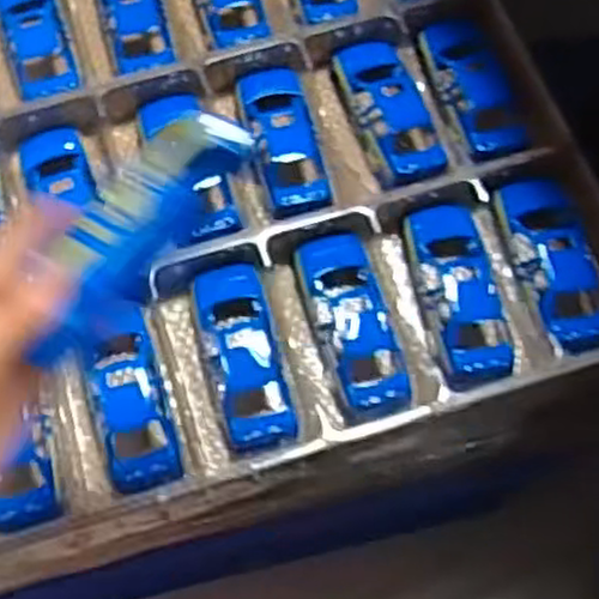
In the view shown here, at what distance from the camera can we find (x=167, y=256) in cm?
59.6

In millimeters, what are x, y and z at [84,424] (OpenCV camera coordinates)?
(-148, 86, 597)

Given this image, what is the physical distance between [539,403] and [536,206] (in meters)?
0.366

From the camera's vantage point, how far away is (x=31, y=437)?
1.901 ft

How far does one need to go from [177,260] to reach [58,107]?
6.33 inches

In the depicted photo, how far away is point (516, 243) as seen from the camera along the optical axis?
0.637 m

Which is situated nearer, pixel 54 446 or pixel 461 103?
pixel 54 446

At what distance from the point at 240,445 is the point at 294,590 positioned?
1.526ft

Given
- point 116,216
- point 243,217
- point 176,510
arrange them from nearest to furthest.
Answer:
point 116,216 → point 176,510 → point 243,217

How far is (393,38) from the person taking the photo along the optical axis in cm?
67.5

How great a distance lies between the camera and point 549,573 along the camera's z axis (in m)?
0.955

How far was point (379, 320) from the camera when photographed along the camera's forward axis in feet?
2.025

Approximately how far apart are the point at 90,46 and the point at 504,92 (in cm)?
33.5

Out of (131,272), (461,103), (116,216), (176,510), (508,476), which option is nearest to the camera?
(116,216)

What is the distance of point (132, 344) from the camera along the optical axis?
1.969 ft

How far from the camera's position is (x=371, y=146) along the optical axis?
664 millimetres

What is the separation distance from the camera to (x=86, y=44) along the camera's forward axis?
689mm

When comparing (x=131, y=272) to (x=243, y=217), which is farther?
(x=243, y=217)

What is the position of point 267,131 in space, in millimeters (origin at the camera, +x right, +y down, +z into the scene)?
(-24, -129, 655)

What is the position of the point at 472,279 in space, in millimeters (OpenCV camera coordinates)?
(121, -15, 624)

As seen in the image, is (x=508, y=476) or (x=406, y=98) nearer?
(x=406, y=98)

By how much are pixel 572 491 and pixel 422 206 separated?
452 millimetres

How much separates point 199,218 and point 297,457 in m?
0.179
